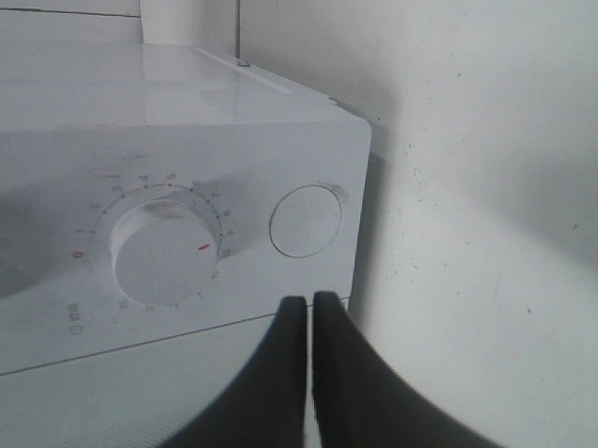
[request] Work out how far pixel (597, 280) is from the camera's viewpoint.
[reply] I'd say 13.0 cm.
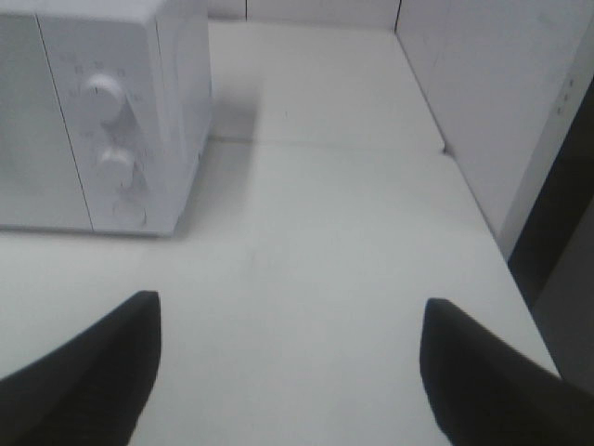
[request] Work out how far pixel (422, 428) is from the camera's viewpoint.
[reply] I'd say 38.9 cm.
